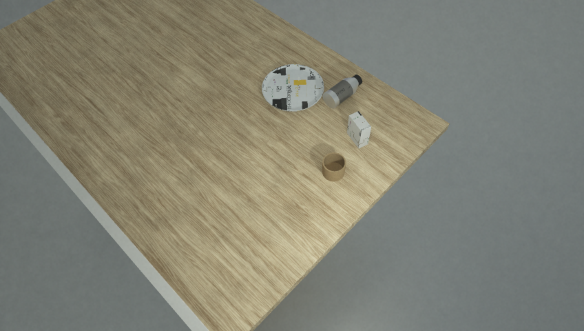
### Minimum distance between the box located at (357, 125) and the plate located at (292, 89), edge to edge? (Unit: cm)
~12.2 centimetres

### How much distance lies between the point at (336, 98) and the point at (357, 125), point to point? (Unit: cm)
~12.6 centimetres

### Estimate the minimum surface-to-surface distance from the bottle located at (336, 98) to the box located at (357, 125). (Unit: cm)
~7.6 centimetres

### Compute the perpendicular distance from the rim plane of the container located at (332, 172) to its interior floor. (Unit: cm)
~3.8 centimetres

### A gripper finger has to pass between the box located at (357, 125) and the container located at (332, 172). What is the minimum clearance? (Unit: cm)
~6.6 centimetres

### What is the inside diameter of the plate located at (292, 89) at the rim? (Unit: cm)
~16.9 centimetres

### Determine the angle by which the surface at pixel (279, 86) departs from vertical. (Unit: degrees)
~90°

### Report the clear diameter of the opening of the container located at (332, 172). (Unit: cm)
~5.0 centimetres

